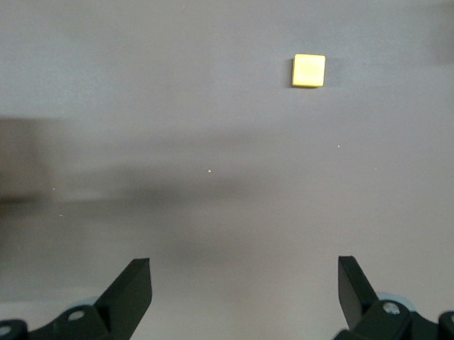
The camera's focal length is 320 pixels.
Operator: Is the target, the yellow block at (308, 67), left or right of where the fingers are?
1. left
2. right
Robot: 2
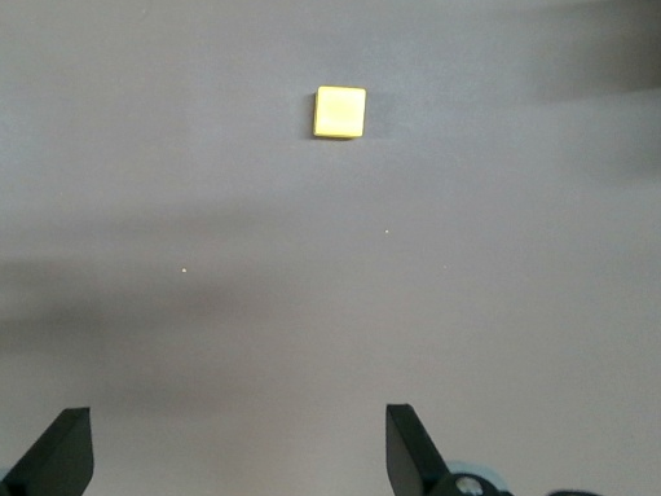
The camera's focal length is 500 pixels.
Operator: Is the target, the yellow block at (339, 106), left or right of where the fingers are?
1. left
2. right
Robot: 2
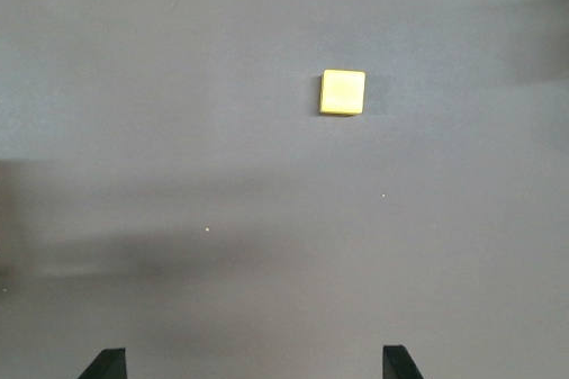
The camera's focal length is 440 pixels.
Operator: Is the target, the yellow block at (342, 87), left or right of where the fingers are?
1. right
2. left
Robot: 1
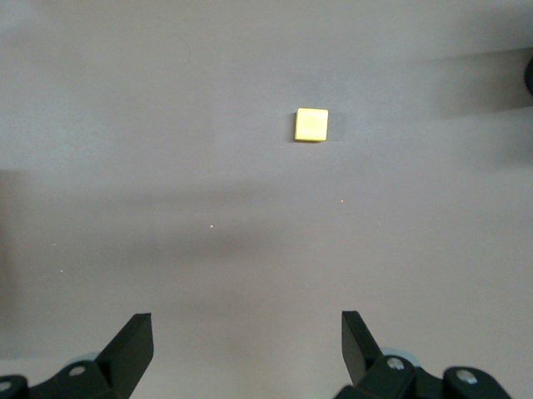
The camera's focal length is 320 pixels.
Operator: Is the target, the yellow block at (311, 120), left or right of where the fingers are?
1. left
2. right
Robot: 2
